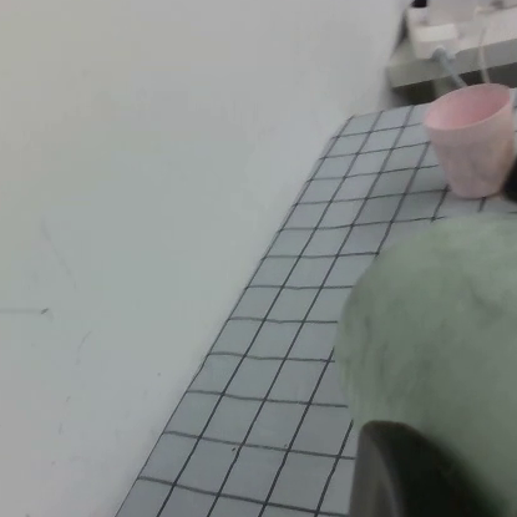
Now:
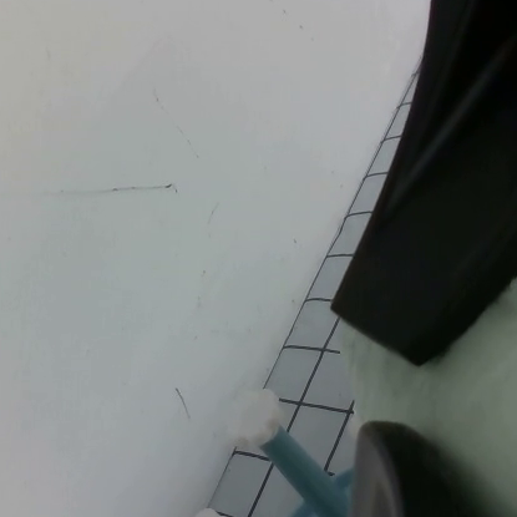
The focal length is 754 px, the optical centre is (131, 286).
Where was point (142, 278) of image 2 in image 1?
[7, 399]
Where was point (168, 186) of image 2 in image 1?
[45, 310]
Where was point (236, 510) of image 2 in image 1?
out of view
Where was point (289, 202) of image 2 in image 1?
[156, 337]
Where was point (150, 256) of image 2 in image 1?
[17, 377]
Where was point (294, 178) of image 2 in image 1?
[163, 315]
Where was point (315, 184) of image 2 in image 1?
[182, 323]
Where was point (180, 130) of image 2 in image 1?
[61, 259]
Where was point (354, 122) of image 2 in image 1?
[221, 269]
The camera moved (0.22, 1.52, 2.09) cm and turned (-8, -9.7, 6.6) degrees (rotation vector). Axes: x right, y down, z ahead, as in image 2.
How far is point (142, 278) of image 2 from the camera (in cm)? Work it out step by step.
In image 1: (7, 399)
Lens distortion: small
Without the rotation = (7, 399) rotated by (8, 9.7, -6.6) degrees = (144, 298)
Shift in y = 298 - 278 = 20 px
Pixels from centre = 298 - 286 = 12 px
Depth = (focal length · move down - pixels from centre · move ahead) / shift = (754 · 1.52 - 12 · 2.09) / 20 = (1146.08 - 25.08) / 20 = 1121 / 20 = 56.0 cm
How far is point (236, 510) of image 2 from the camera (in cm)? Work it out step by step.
In image 1: out of view, so can't triangulate
Depth ≈ 57.4 cm
